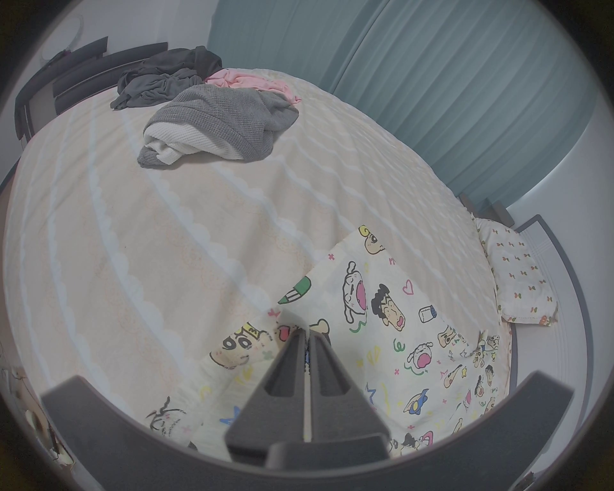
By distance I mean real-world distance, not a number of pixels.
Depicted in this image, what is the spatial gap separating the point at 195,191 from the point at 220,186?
3.0 centimetres

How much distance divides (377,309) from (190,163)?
294mm

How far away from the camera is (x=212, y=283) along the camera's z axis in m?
0.12

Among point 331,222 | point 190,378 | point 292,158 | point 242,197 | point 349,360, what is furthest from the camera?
point 292,158

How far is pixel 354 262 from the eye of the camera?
0.18m

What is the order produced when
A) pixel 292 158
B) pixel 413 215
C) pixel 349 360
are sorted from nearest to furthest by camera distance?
pixel 349 360
pixel 292 158
pixel 413 215

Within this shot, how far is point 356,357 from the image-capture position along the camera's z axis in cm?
12.8

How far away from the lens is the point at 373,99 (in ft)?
2.97

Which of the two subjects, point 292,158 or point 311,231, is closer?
point 311,231

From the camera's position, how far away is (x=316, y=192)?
22.7cm

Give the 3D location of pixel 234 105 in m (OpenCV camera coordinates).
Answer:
(-0.093, -0.183, 0.167)

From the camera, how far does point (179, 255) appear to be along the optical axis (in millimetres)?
124

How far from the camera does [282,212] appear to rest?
0.615 feet

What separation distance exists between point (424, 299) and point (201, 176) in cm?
34.3

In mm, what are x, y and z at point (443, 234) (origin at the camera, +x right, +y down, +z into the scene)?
(374, -31, 371)

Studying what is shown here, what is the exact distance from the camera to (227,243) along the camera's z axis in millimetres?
145

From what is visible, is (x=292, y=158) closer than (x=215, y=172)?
No

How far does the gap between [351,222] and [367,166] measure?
8.74 inches

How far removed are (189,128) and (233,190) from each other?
9.8 centimetres

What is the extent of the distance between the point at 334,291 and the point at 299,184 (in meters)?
0.15

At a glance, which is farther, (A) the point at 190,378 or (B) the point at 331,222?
(B) the point at 331,222

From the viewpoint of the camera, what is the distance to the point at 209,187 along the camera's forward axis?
17.0 centimetres

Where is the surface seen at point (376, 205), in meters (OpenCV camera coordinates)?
(0.127, -0.073, 0.279)
